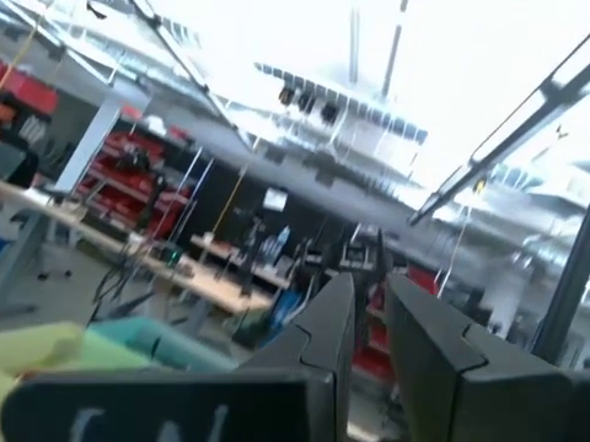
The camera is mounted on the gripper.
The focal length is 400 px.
**Question:** Compute the depth of the spot at (540, 74) in camera coordinates. In cm, please. Roughly is fine. Return JSON.
**Answer:** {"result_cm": 237}

**Question:** Could you estimate how far the spot at (342, 290) is from the camera (cm)? Roughly is fine. Return JSON.
**Answer:** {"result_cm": 9}

**Question:** Which is more close to camera, the spot at (307, 89) or the spot at (140, 52)? Return JSON.
**Answer:** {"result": "spot at (307, 89)"}

